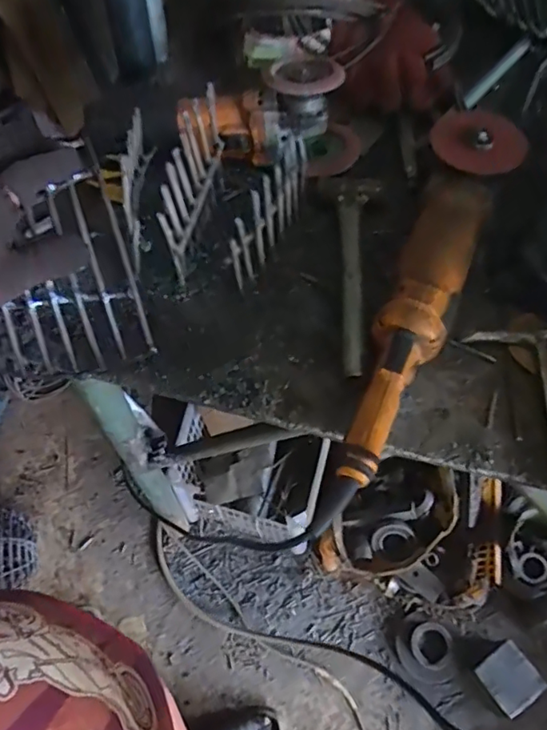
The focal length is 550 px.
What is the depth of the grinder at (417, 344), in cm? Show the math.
Edges: (493, 113), (308, 537)
Physical size ≈ 40.7 cm
Apparent size = sqrt((493 - 308)^2 + (537 - 113)^2) = 463 px
Distance = focal length * physical size / apparent size = 550 * 40.7 / 463 = 48.3 cm
